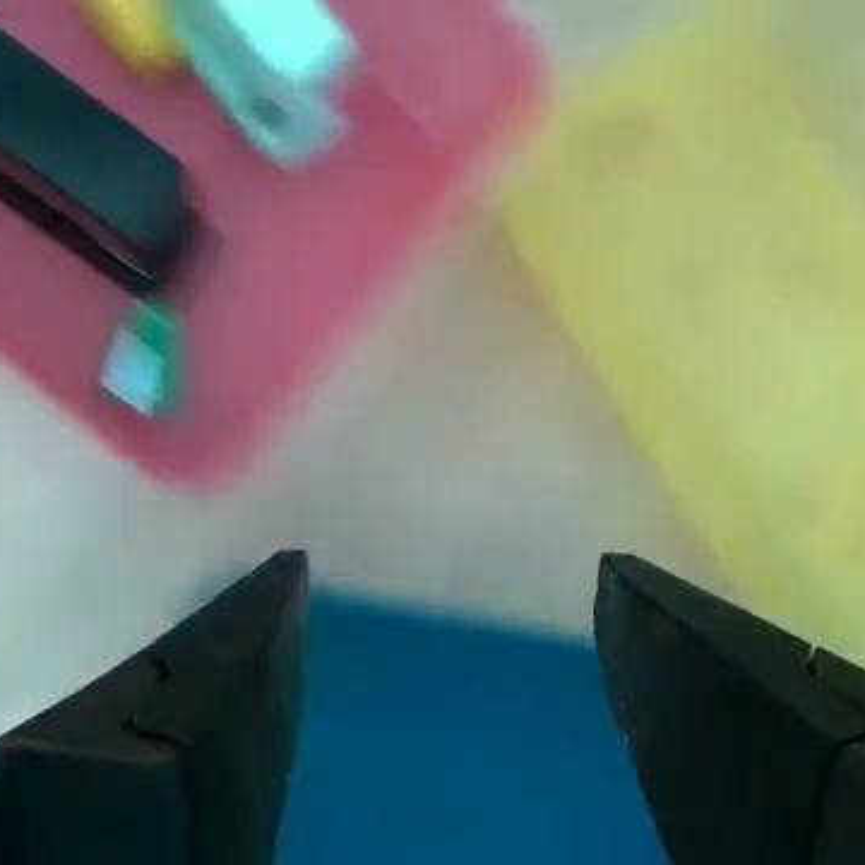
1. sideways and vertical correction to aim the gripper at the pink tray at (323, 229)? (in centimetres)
Left by 3.0 cm / up by 3.0 cm
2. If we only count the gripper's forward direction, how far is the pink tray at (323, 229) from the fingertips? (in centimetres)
~21.2 cm
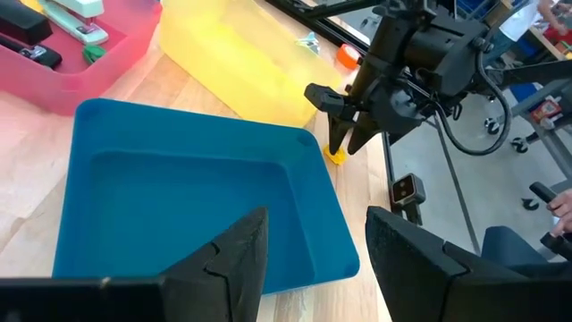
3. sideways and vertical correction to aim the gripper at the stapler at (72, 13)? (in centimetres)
Left by 27.8 cm / up by 10.9 cm
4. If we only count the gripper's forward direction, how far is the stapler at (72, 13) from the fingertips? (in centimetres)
~29.9 cm
